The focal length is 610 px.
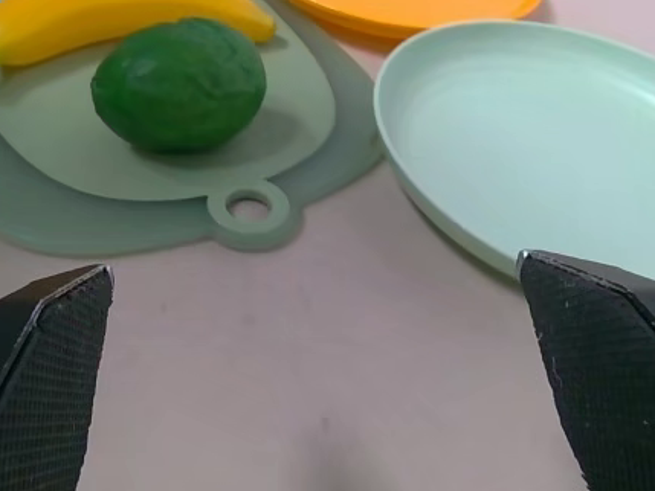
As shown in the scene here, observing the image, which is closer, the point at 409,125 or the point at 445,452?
the point at 445,452

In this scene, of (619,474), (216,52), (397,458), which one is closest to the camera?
(619,474)

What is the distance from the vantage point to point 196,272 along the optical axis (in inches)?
9.04

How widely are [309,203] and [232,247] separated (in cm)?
4.2

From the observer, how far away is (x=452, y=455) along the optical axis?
0.656ft

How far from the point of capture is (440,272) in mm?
250

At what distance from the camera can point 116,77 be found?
223 millimetres

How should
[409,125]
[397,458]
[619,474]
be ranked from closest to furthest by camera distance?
[619,474], [397,458], [409,125]

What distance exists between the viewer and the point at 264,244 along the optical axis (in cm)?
24.2

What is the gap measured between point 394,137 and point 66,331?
0.23 m

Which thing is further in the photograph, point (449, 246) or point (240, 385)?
point (449, 246)

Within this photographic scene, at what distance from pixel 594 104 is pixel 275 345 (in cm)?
23.9

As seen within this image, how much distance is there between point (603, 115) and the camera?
0.34 metres

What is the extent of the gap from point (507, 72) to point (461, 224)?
0.478 ft

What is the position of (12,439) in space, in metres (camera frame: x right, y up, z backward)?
(-0.033, -0.021, -0.060)

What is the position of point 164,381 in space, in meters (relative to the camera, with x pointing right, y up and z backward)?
(-0.055, -0.046, -0.198)

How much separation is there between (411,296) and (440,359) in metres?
0.03

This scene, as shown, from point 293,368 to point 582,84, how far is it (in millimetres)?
246

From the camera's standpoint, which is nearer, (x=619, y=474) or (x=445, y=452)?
(x=619, y=474)

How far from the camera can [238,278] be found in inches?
9.11

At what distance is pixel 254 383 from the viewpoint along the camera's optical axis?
0.20 metres

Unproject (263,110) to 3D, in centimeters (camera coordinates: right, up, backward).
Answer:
(-3.2, 6.7, -29.7)

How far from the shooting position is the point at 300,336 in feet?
0.72
